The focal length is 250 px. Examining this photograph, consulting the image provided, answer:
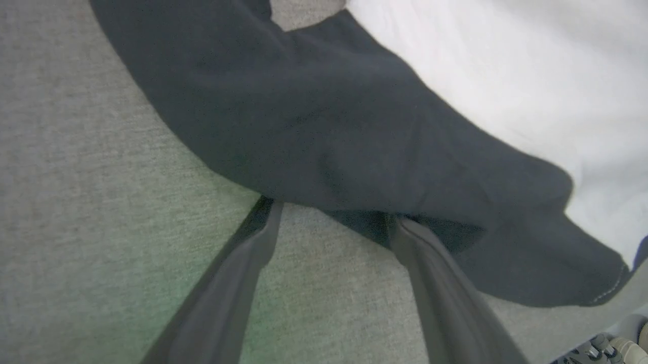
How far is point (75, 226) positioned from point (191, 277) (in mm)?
45

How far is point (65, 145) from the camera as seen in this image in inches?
3.50

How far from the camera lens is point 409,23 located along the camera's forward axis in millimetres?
155

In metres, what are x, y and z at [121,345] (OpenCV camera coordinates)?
(-0.075, 0.065, 0.088)

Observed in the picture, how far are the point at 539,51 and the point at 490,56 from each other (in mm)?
49

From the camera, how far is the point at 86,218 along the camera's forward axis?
8.8 cm

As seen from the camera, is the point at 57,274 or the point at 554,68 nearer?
the point at 57,274

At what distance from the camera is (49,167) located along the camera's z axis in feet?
0.28

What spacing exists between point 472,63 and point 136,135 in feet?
0.66

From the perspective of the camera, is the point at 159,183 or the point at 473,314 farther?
the point at 159,183

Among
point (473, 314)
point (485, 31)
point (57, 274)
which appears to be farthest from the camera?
point (485, 31)

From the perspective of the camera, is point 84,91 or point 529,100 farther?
point 529,100

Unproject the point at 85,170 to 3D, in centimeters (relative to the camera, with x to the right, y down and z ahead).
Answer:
(-8.8, -0.1, 9.0)

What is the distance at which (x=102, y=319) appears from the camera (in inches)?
3.43

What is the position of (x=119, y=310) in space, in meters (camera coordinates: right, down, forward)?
(-0.075, 0.051, 0.089)

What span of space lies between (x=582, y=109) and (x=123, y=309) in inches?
12.17

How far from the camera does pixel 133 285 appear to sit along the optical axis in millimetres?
90

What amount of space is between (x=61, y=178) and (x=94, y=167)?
0.038 feet

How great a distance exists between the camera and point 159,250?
0.305 ft

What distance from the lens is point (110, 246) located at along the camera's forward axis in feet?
0.29

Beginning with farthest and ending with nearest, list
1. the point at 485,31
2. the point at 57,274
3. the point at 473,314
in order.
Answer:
the point at 485,31, the point at 57,274, the point at 473,314

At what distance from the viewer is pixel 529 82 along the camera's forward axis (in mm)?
180

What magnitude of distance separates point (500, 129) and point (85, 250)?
0.24 m
